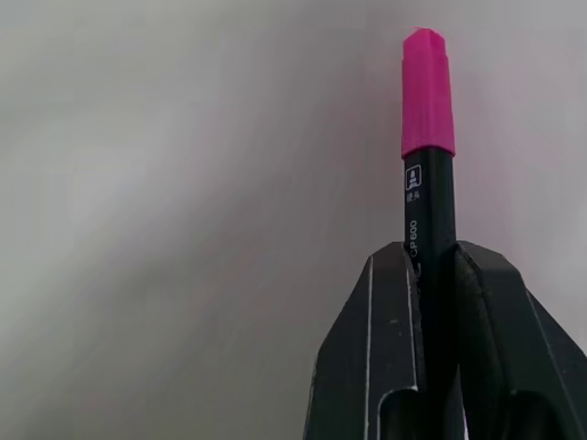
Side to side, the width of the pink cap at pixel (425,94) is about 11 mm.
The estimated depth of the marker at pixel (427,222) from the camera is 95 mm.
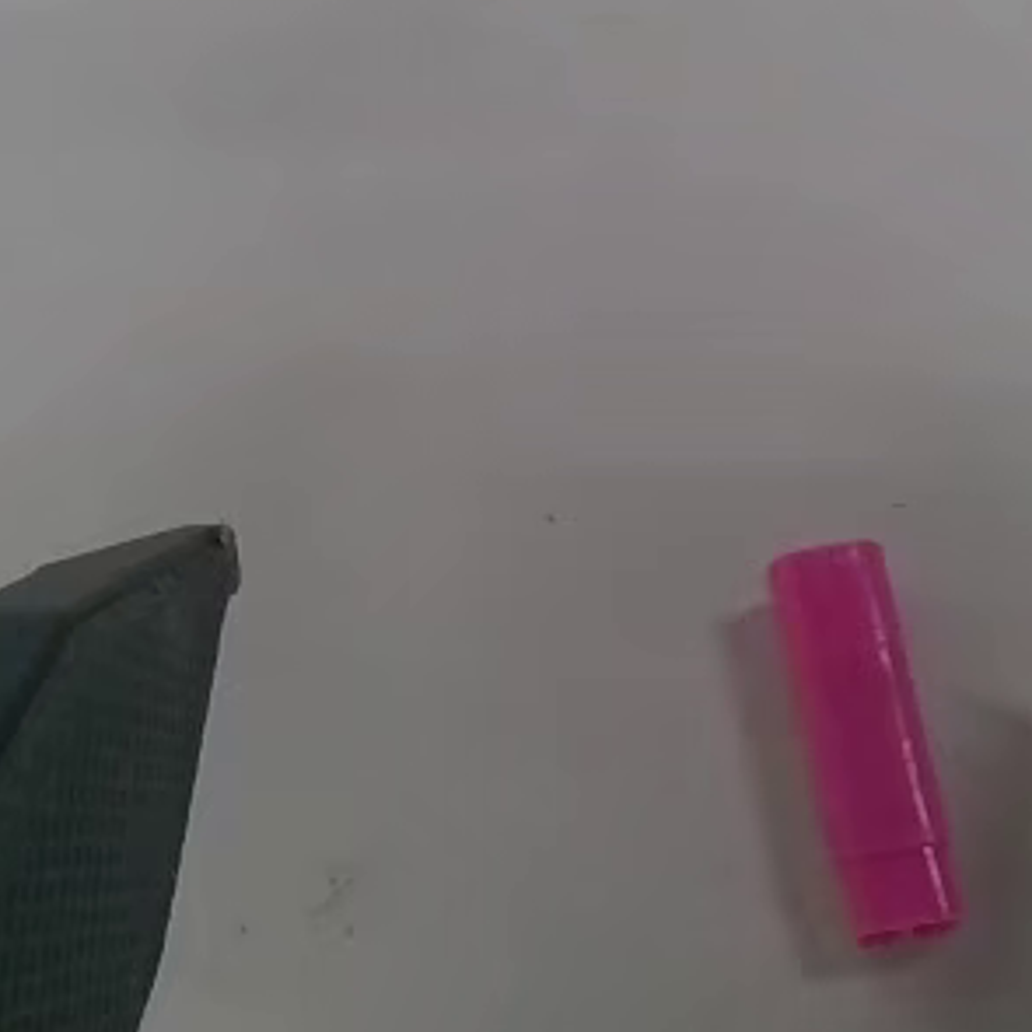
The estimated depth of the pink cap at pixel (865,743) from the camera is 110 mm.
